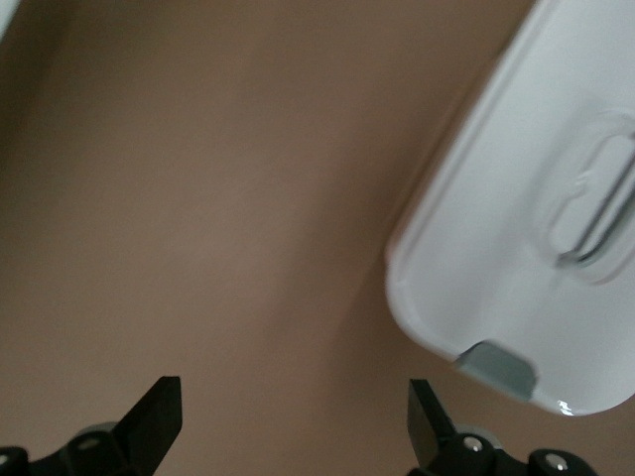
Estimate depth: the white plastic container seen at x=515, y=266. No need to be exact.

Approximately 293 millimetres

